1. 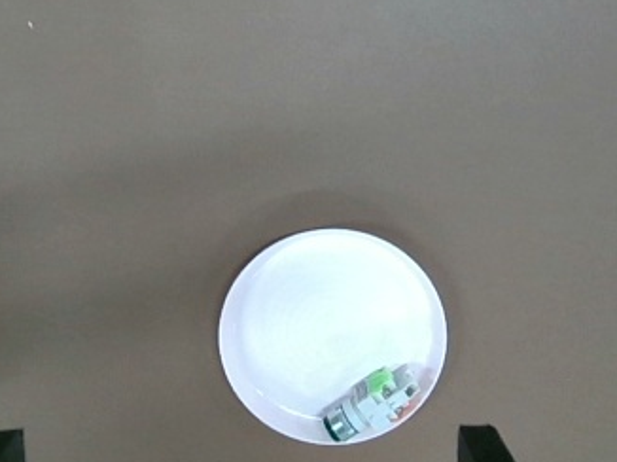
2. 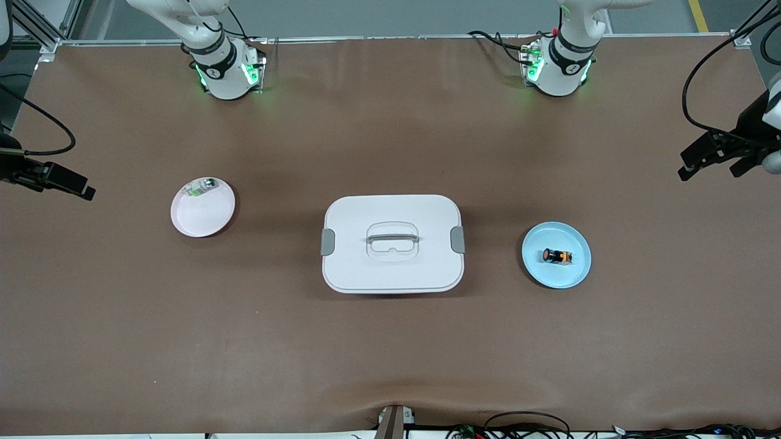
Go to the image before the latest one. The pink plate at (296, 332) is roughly 7.1 inches across.
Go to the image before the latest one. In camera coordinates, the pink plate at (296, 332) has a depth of 23.8 inches.
